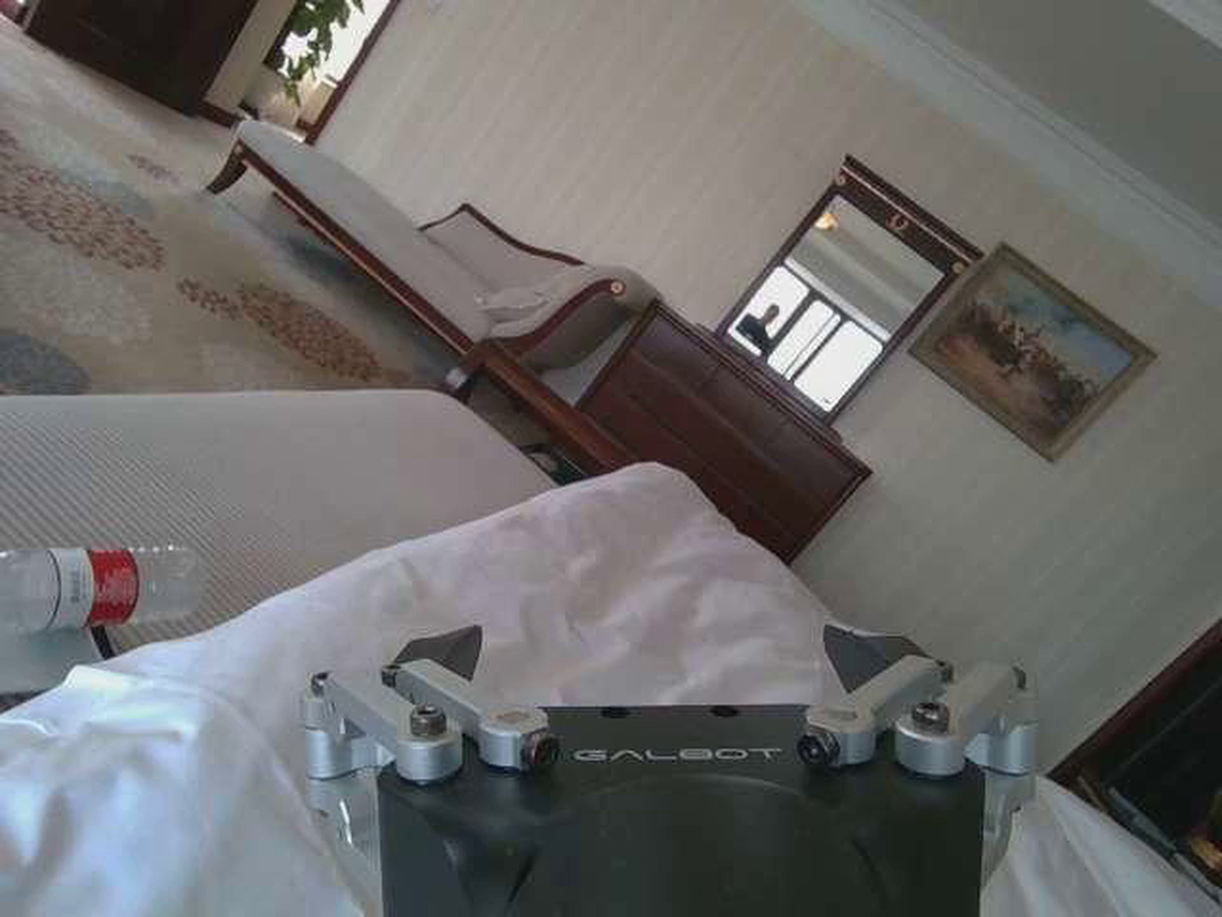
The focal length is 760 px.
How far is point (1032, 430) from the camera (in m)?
3.283
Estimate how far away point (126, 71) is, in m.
3.742
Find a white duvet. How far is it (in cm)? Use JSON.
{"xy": [155, 784], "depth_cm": 32.3}
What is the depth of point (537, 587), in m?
0.736
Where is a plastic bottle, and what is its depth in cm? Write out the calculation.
Position in the image: (52, 587)
Edge pixels: (100, 551), (101, 624)
Span in the image = sqrt((101 - 100)^2 + (624 - 551)^2) = 73 px
Actual span ≈ 5.7 cm
Depth = focal length * actual span / span in the image = 760 * 5.7 / 73 = 59.3 cm
